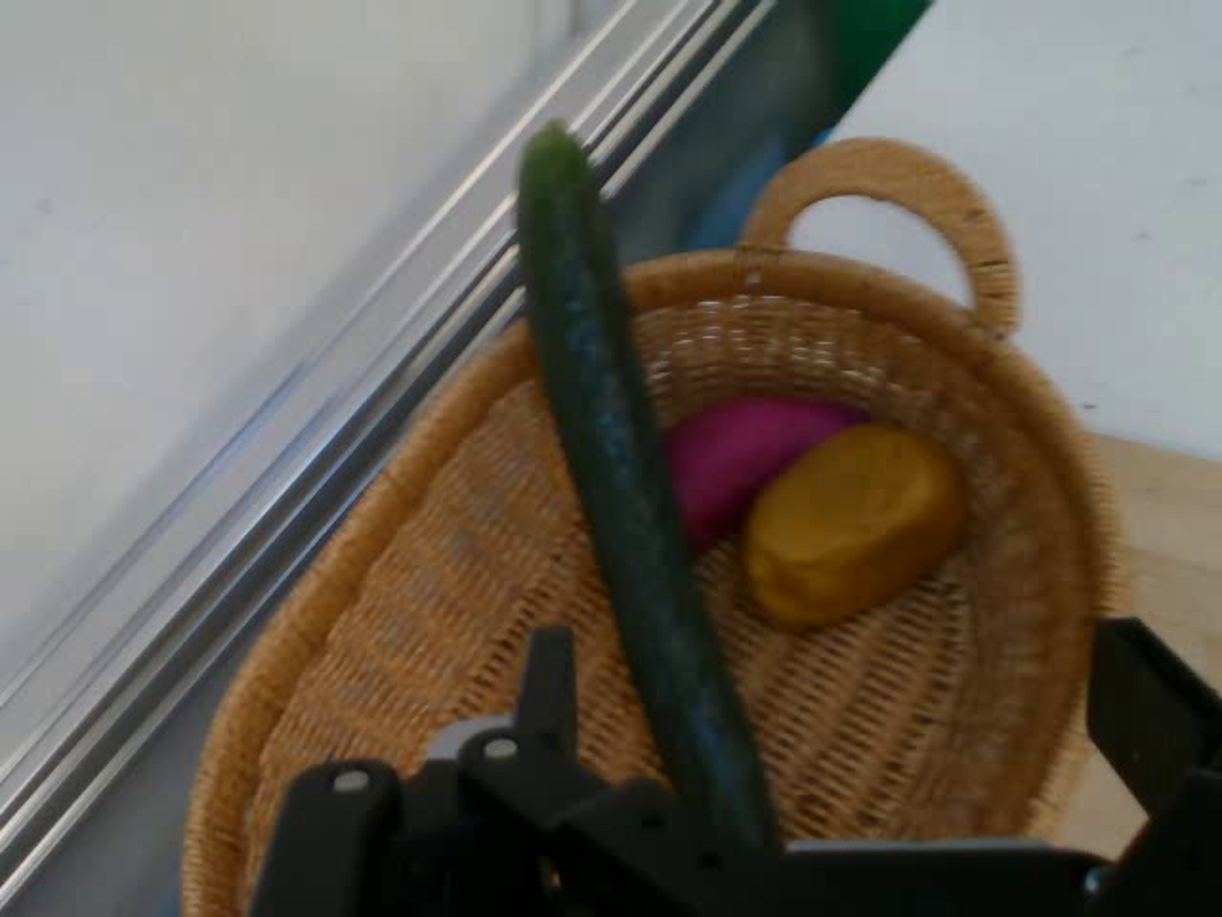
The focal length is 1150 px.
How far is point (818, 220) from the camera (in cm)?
57.5
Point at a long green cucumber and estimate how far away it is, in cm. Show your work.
Location: (621, 518)
Endpoints: (583, 511), (671, 486)
Apparent span = sqrt((671 - 583)^2 + (511 - 486)^2) = 91 px
True span: about 3.4 cm
Depth = focal length * true span / apparent span = 1150 * 3.4 / 91 = 43.0 cm
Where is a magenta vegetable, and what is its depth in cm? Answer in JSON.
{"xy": [737, 459], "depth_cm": 45.0}
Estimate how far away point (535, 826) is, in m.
0.115
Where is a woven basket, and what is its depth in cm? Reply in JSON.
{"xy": [1068, 503], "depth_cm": 40.2}
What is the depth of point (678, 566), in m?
0.414
